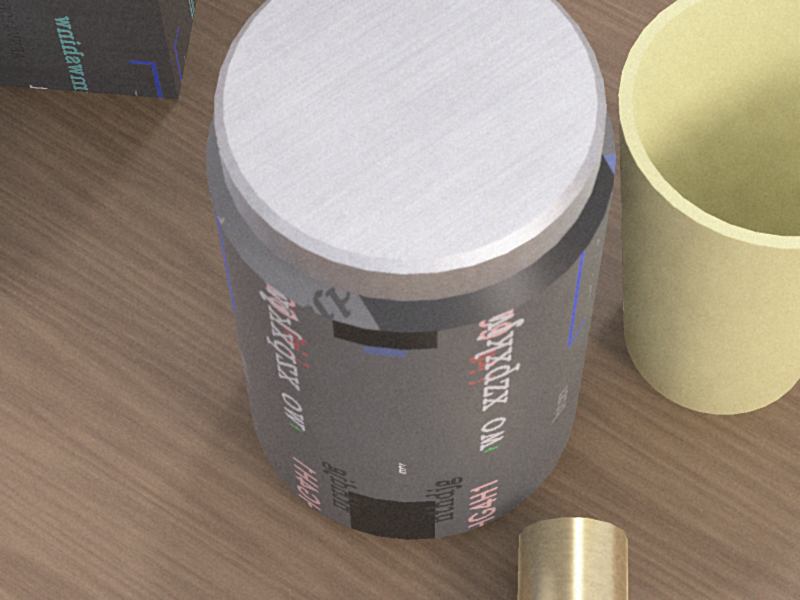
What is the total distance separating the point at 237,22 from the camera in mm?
568

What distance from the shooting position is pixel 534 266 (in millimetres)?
385

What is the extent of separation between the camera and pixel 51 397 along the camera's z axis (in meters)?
0.510

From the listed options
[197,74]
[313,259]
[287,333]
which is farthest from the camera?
[197,74]

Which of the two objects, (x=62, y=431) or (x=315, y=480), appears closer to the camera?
(x=315, y=480)

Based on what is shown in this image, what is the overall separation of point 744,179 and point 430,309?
147 mm

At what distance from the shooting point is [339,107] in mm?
384

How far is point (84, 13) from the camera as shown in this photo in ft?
1.710

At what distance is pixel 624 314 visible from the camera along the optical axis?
50.3 cm

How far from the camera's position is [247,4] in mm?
571

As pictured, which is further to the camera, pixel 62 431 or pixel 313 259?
pixel 62 431

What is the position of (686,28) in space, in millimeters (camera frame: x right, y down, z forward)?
(66, -63, 442)

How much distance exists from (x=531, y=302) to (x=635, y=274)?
0.083 metres

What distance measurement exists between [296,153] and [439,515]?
0.126 metres

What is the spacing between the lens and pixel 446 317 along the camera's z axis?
382 millimetres

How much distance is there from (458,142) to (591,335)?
14.8cm

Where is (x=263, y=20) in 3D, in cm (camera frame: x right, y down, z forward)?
(-2.8, -5.8, 39.5)
